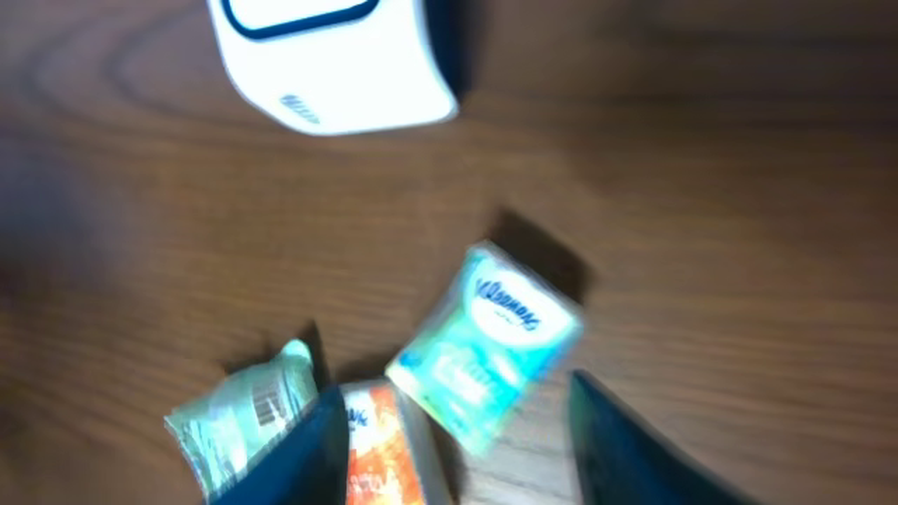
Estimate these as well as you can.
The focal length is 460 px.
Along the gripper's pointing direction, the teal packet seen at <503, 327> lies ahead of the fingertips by eighty millimetres.
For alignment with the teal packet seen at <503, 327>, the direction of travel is right.
